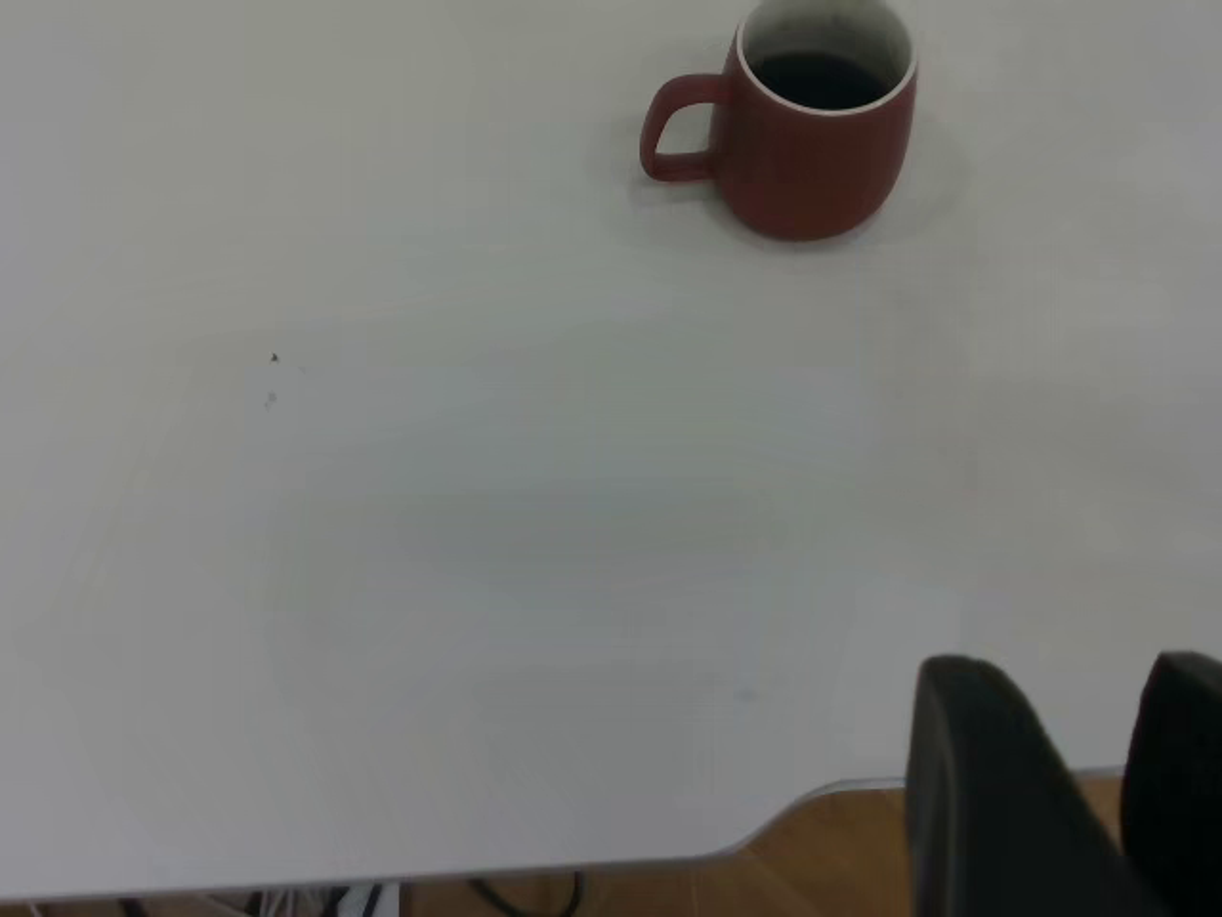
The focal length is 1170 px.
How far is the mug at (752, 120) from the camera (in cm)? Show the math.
Real span ~ 12.0 cm
Opposite edges: (646, 120), (911, 120)
Span in pixels = 911 - 646 = 265 px
Depth = focal length * real span / span in pixels = 1170 * 12.0 / 265 = 53.0 cm
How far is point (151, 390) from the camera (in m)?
0.548
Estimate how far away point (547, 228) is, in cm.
58.7
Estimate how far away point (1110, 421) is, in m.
0.536
